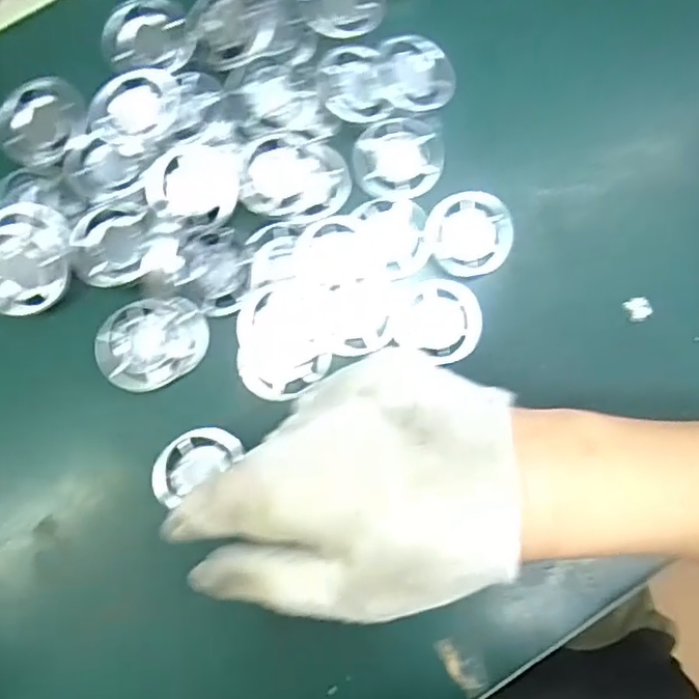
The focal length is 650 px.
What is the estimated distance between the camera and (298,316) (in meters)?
0.303

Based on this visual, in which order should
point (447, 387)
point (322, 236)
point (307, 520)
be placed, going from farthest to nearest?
1. point (322, 236)
2. point (447, 387)
3. point (307, 520)

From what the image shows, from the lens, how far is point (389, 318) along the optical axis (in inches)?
12.11

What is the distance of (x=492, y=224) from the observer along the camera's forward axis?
0.314 m

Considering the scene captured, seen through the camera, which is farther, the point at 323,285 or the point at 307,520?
the point at 323,285

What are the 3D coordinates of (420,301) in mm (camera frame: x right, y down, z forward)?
(34, -23, 310)

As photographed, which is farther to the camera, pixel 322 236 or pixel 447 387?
pixel 322 236

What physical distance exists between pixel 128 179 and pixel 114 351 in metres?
0.082

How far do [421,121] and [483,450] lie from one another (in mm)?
176

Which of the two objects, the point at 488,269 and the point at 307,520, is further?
the point at 488,269

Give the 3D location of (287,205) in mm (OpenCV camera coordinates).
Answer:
(-29, -68, 305)

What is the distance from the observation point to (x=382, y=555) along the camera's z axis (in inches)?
8.29

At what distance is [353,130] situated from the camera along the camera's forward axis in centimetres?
31.5

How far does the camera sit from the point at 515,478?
0.218 meters

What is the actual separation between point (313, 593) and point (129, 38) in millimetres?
267

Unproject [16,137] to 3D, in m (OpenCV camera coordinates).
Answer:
(-0.160, -0.101, 0.309)

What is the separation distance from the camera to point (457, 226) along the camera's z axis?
1.028ft

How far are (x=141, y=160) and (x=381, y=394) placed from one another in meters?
0.169

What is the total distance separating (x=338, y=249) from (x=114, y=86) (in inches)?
5.14

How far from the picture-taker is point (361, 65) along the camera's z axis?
1.027 feet

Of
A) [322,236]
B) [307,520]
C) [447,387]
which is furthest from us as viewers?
[322,236]

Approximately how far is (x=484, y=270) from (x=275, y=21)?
157 millimetres

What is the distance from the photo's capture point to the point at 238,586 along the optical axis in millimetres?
231
